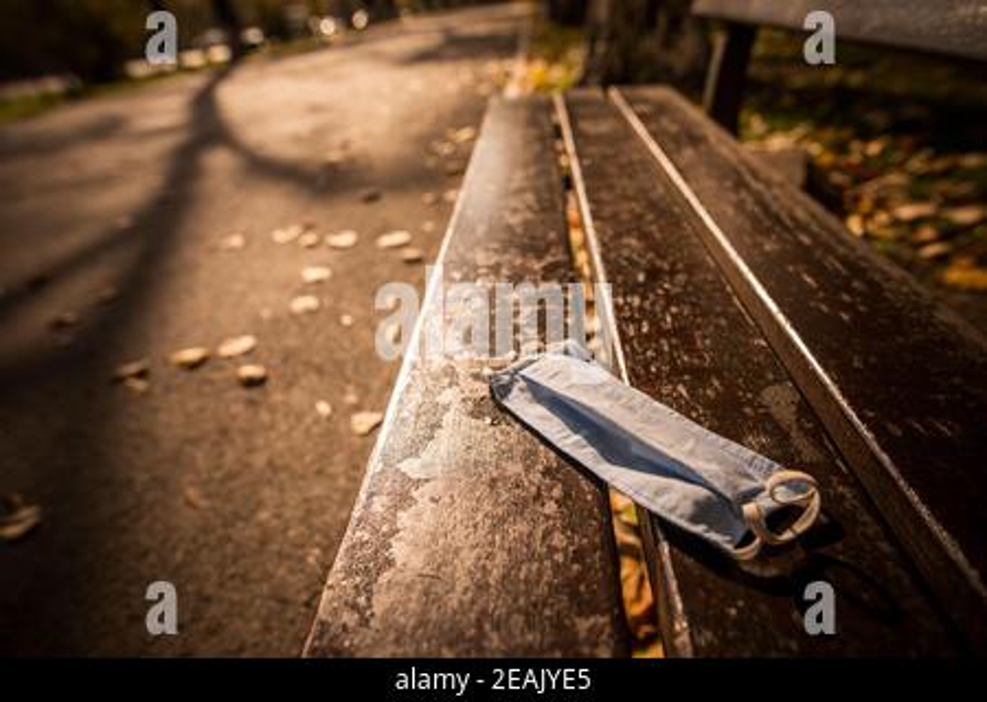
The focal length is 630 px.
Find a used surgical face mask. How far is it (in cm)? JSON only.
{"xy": [654, 453], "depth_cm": 30.7}
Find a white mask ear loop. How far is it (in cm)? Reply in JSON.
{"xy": [797, 501], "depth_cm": 27.2}
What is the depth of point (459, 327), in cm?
41.2
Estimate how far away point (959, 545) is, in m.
0.25
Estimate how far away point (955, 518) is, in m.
0.26
